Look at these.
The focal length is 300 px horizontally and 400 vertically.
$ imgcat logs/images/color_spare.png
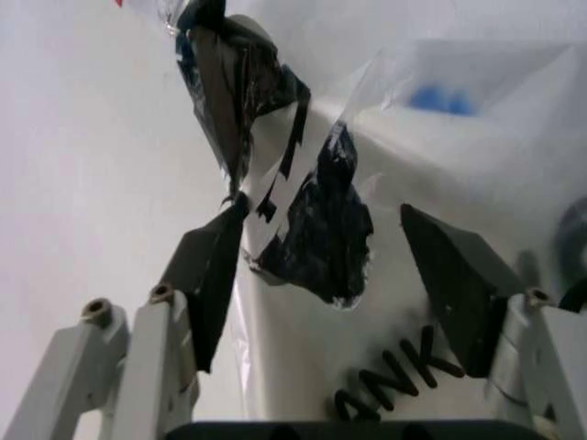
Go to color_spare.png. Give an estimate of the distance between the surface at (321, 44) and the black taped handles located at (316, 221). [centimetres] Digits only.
6.9

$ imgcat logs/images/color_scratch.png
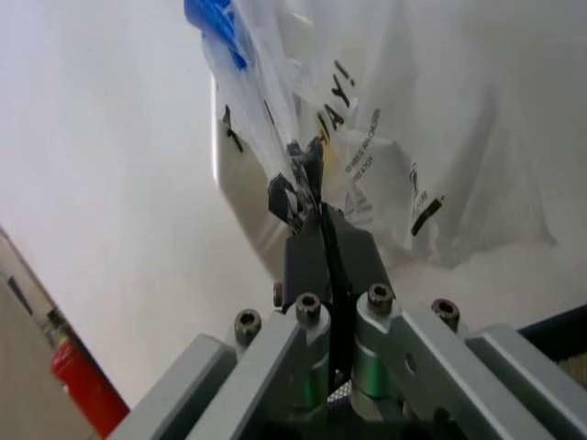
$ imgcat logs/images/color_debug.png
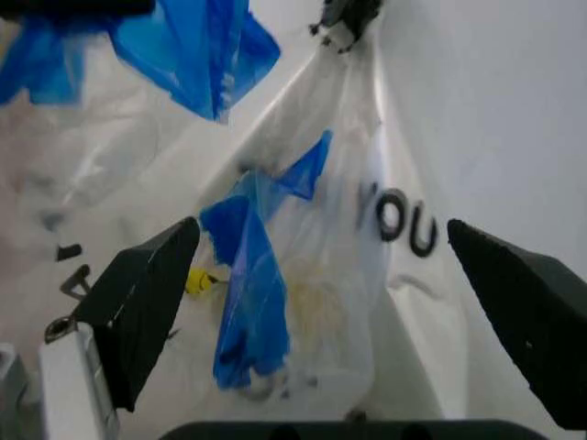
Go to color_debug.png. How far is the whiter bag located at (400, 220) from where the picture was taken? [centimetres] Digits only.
25.2

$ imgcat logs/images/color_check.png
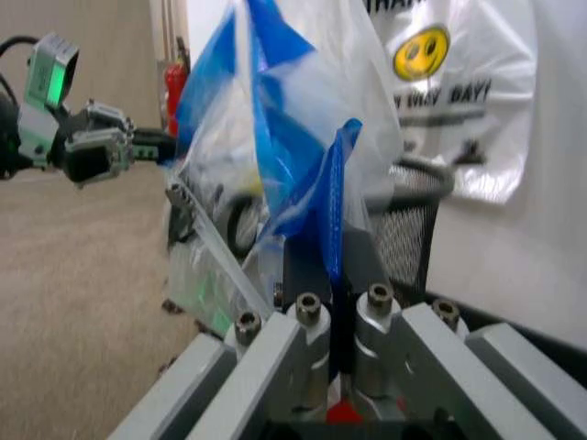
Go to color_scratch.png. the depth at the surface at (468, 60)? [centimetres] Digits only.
33.5

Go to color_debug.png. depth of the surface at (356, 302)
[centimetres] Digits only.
26.7

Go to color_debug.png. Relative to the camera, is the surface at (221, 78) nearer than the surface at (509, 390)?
Yes.

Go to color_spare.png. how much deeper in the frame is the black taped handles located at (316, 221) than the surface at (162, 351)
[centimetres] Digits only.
6.2

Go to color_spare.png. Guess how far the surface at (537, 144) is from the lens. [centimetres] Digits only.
11.4

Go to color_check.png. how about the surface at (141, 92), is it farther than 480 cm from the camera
No.

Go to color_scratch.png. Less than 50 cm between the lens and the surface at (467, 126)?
Yes.

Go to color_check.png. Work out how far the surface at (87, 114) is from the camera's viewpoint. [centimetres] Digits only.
32.7

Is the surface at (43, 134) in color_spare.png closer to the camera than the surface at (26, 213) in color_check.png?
Yes.

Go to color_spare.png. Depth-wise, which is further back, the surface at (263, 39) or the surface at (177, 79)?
surface at (177, 79)

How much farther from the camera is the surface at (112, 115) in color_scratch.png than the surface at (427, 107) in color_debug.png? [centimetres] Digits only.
25.2

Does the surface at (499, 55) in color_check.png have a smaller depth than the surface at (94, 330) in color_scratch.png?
Yes.

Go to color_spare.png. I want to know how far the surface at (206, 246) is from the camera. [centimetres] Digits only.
10.1

